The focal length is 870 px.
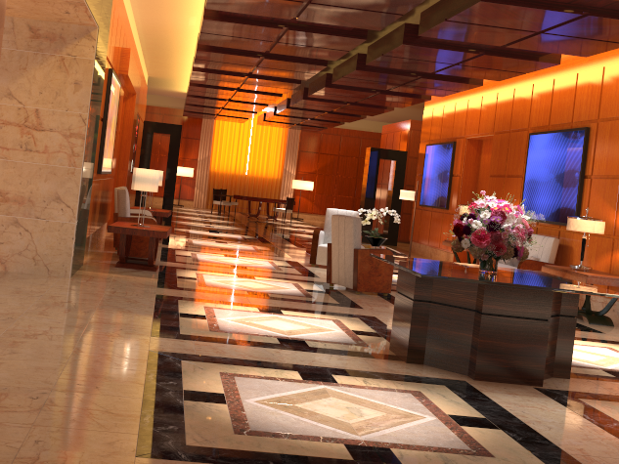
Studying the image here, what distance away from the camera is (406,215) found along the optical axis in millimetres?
24955

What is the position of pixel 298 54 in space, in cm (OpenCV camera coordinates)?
(-16, -272, 1317)

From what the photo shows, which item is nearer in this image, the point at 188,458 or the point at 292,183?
the point at 188,458

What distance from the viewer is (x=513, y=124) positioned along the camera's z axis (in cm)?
1557

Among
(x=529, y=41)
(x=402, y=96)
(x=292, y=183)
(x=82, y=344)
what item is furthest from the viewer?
(x=292, y=183)

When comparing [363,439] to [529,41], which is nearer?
[363,439]

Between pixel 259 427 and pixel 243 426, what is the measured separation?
88 mm

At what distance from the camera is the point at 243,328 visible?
7460 mm

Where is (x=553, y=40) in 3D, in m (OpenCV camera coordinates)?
(2.83, -2.23, 10.21)

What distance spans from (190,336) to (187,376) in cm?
136

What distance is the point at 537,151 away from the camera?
1437 cm

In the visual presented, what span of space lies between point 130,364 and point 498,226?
10.1ft

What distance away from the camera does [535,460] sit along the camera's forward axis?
464 centimetres

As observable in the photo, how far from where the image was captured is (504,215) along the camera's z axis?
6.94m

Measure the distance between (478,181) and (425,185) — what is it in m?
2.28

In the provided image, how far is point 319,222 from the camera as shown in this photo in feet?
109

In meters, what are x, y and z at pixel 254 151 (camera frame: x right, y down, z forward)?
(-2.14, -3.13, 33.66)

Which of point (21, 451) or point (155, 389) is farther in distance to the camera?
point (155, 389)

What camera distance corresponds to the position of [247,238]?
1898cm

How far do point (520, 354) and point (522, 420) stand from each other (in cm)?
114

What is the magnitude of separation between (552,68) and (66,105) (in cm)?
841

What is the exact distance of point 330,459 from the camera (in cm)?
417

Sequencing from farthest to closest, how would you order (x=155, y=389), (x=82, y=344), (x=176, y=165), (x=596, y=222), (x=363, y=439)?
(x=176, y=165) → (x=596, y=222) → (x=82, y=344) → (x=155, y=389) → (x=363, y=439)
